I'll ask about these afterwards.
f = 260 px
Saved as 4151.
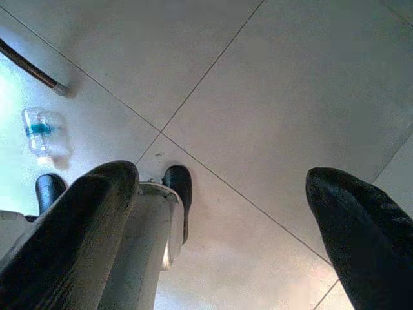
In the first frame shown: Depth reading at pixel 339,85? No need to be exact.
That's 607 mm.
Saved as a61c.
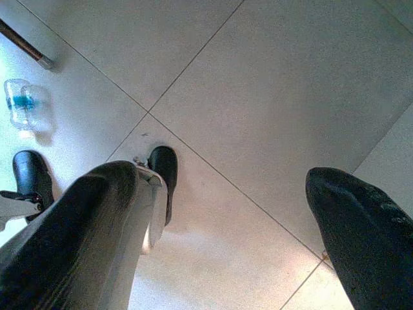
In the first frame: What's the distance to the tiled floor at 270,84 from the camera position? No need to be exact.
It's 609 mm away.
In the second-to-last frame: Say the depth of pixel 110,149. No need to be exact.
Its depth is about 623 mm.
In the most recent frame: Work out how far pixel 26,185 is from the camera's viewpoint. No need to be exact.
I'd estimate 587 mm.
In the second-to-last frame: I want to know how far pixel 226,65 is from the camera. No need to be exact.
The camera is 610 mm from pixel 226,65.
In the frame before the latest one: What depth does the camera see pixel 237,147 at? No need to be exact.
Around 617 mm.
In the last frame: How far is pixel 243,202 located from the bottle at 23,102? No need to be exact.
Around 557 mm.
